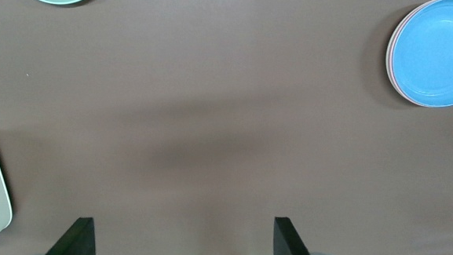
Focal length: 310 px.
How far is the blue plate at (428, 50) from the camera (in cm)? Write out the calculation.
True size: about 18.4 cm
Opposite edges: (419, 6), (419, 105)
Size in the image = 105 - 6 = 99 px
Depth = focal length * true size / size in the image = 310 * 18.4 / 99 = 57.6 cm
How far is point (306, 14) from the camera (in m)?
0.557
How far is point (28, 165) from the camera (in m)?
0.625
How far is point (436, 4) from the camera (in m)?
0.539
